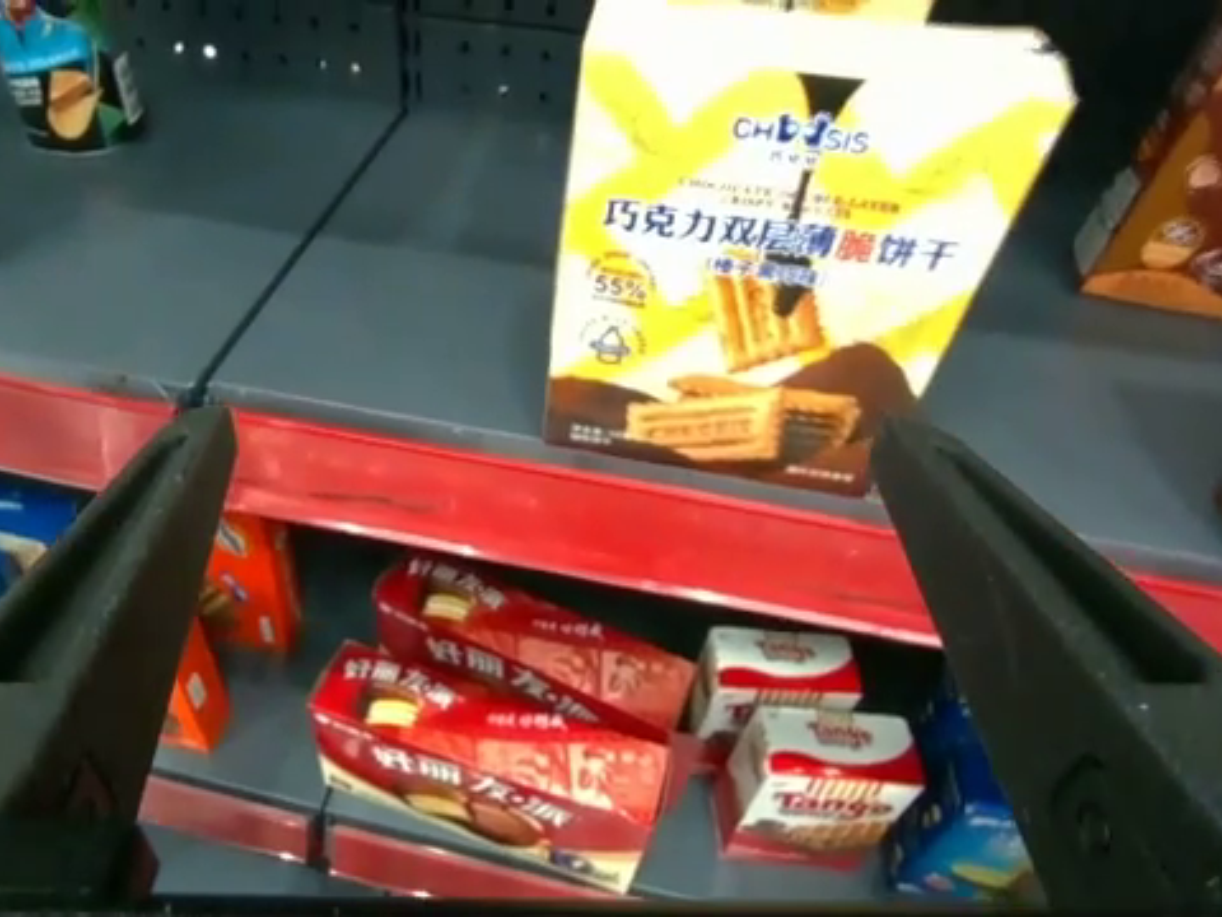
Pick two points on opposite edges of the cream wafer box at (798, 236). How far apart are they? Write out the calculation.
Actual size ≈ 11.1 cm
Endpoints: (563, 207), (990, 260)
Size in the image = √((990 - 563)² + (260 - 207)²) = 430 px
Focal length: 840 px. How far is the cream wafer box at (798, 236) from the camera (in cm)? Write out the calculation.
Distance from the camera = focal length · actual size / size in the image = 840 · 11.1 / 430 = 21.7 cm
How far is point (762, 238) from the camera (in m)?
0.219
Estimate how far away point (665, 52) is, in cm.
19.4
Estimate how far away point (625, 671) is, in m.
0.558
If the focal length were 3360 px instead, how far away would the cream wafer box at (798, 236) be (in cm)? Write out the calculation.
Distance from the camera = focal length · actual size / size in the image = 3360 · 11.1 / 430 = 86.7 cm
